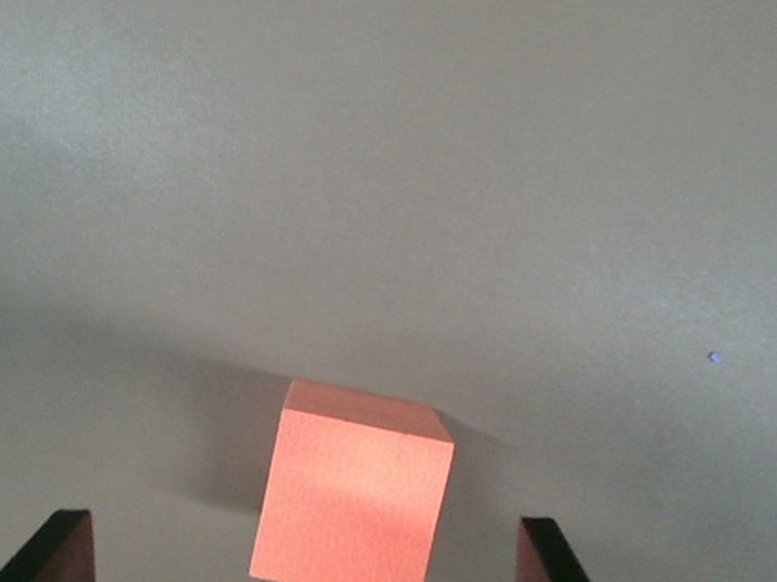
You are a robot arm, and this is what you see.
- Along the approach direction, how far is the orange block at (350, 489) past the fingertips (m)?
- 0.079 metres
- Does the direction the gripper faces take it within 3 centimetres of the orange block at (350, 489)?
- Yes
